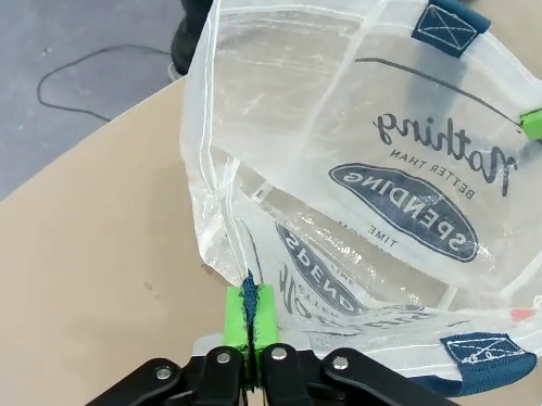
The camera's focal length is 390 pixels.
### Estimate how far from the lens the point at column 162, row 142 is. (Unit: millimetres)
400 millimetres

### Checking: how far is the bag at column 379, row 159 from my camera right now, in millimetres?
271 millimetres

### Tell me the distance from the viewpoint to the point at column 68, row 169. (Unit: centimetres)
37.7 centimetres

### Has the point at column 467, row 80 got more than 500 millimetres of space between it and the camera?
nope

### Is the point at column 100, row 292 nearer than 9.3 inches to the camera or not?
nope

